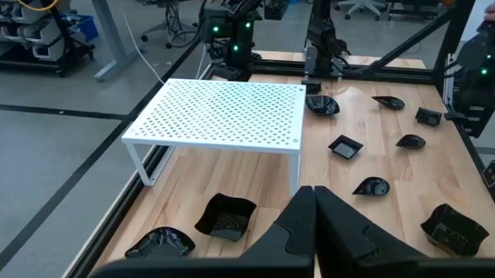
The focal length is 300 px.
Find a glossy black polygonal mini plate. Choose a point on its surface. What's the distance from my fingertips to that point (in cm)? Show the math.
Where the fingertips would meet: pixel (315, 202), depth ≈ 11.0 cm
Glossy black polygonal mini plate: pixel (224, 221), depth ≈ 53.0 cm
Ahead = object depth − fingertip depth = 53.0 − 11.0 = 42.0 cm
Right of the fingertips ≈ -12.5 cm
Down from the fingertips ≈ 10.8 cm
Total distance = √(ahead² + right² + down²) = √(42.0² + (-12.5)² + 10.8²) = 45.1 cm
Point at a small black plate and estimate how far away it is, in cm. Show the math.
Location: (345, 147)
Edge pixels: (334, 141), (355, 152)
Span in the image = √((355 − 334)² + (152 − 141)²) = 24 px
Actual span ≈ 5.6 cm
Depth = focal length × actual span ÷ span in the image = 300 × 5.6 ÷ 24 = 70.0 cm
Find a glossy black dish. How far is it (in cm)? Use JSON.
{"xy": [454, 233], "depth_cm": 50.5}
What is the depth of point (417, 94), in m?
0.902
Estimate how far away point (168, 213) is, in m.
0.565
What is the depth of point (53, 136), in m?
2.023
